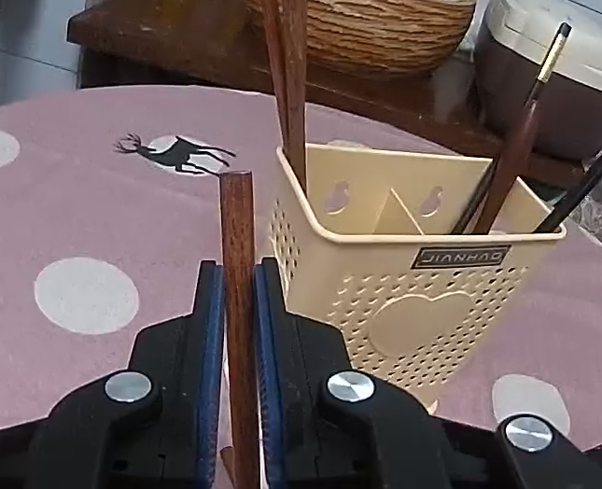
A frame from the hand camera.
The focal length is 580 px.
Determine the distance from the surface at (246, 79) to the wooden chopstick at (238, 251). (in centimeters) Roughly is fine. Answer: 65 centimeters
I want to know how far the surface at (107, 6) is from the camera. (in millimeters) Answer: 798 millimeters
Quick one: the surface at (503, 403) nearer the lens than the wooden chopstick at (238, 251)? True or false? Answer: false
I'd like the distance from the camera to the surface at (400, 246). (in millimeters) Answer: 232 millimeters
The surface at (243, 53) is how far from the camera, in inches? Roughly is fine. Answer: 30 inches
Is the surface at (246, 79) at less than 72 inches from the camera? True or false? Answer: true
